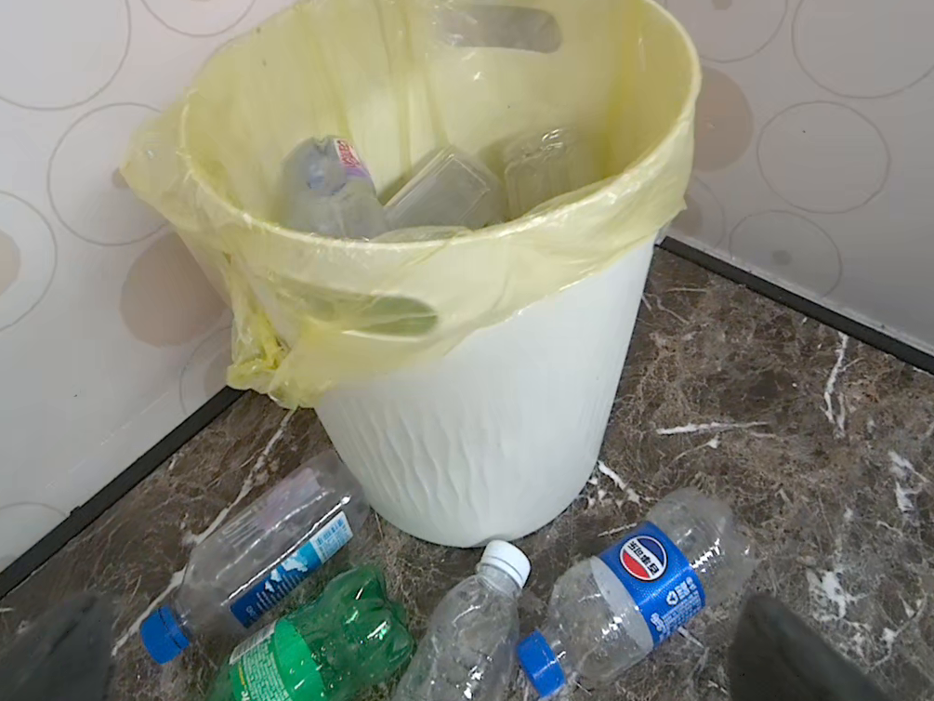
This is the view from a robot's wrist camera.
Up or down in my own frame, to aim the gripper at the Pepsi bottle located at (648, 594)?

down

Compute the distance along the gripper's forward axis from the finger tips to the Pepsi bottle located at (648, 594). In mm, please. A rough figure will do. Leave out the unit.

187

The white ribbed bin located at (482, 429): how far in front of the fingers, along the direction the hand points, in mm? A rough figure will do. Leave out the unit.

201

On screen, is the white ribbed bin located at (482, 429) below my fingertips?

no

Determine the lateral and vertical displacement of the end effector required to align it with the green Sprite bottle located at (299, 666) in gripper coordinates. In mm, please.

left by 68 and down by 265

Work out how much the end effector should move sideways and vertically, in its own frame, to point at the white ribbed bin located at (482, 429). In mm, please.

right by 36 and down by 131

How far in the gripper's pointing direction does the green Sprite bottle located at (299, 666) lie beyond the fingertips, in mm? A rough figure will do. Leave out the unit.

168

